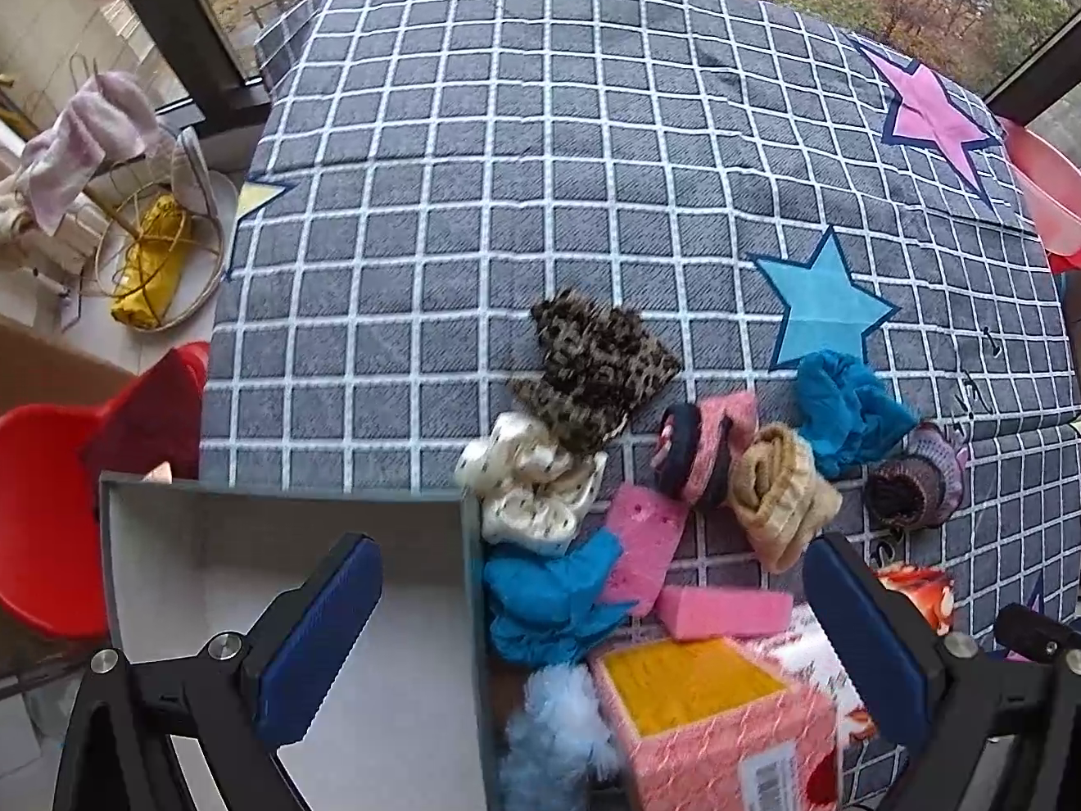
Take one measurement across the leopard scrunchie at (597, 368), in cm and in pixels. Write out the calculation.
Physical span ~ 8.3 cm
Opposite edges: (532, 307), (634, 415)
Apparent span = sqrt((634 - 532)**2 + (415 - 307)**2) = 149 px
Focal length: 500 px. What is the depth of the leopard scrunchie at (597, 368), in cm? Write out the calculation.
Depth = focal length * physical span / apparent span = 500 * 8.3 / 149 = 27.9 cm
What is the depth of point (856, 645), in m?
0.081
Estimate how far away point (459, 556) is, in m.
0.267
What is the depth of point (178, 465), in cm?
45.8
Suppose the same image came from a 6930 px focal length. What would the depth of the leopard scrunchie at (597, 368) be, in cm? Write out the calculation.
Depth = focal length * physical span / apparent span = 6930 * 8.3 / 149 = 386.0 cm
